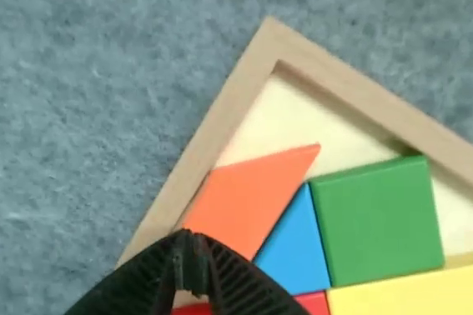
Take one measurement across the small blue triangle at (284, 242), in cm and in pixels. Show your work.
Real size ≈ 1.9 cm
Endpoints: (260, 248), (320, 235)
Size in the image = √((320 - 260)² + (248 - 235)²) = 61 px
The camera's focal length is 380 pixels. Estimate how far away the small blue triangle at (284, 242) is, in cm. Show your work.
Depth = focal length × real size / size in the image = 380 × 1.9 / 61 = 11.8 cm
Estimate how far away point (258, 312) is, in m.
0.090
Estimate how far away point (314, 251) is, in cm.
11.9
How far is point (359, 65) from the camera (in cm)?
12.0
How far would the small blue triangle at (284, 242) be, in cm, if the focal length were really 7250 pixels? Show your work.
Depth = focal length × real size / size in the image = 7250 × 1.9 / 61 = 225.8 cm
